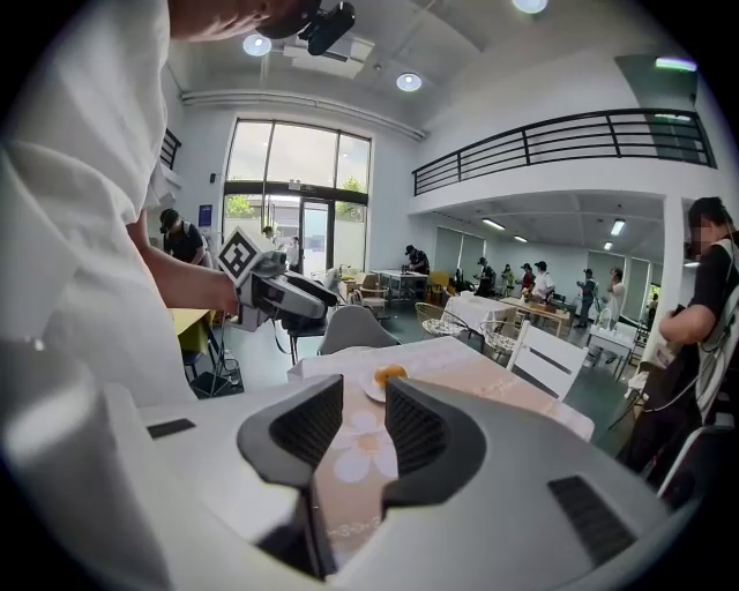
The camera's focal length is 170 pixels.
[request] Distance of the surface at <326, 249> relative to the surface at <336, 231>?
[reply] 0.54 metres
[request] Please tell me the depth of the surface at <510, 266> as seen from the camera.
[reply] 5.14 metres
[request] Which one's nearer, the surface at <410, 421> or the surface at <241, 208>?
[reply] The surface at <410, 421>
